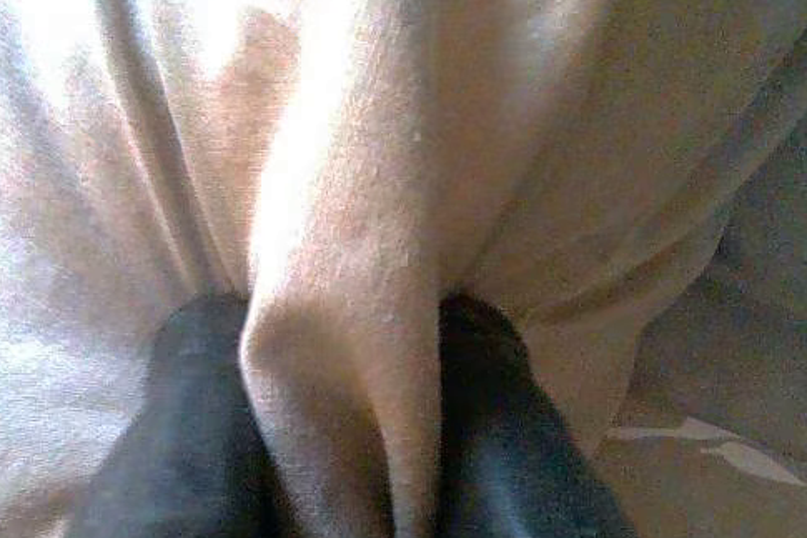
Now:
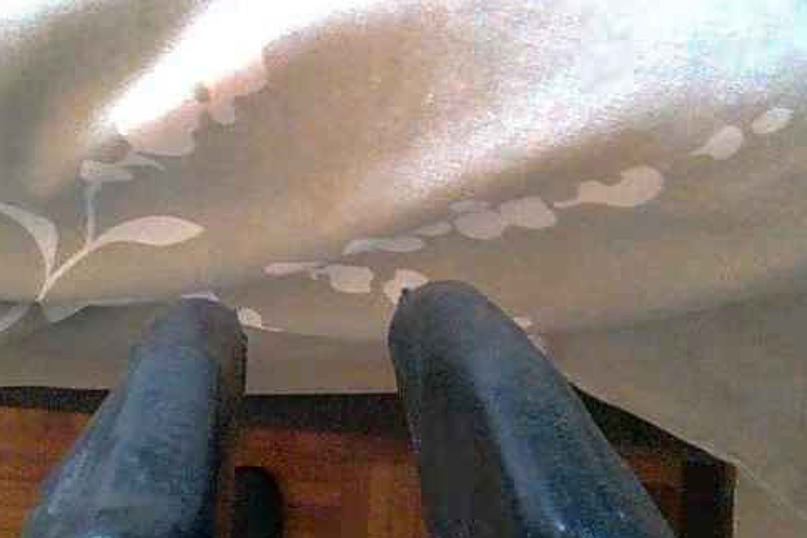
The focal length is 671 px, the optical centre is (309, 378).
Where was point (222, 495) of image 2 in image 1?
on the gripper
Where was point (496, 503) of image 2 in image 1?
on the gripper
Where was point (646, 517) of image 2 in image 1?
on the gripper
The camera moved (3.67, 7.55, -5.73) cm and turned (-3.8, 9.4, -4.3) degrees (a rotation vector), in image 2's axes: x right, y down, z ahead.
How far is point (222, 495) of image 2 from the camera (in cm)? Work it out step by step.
Same point in image 1: it moves with the camera, so can't triangulate
Estimated depth ≈ 6.5 cm
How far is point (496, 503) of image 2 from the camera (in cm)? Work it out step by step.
Same point in image 1: it moves with the camera, so can't triangulate
Estimated depth ≈ 6.3 cm
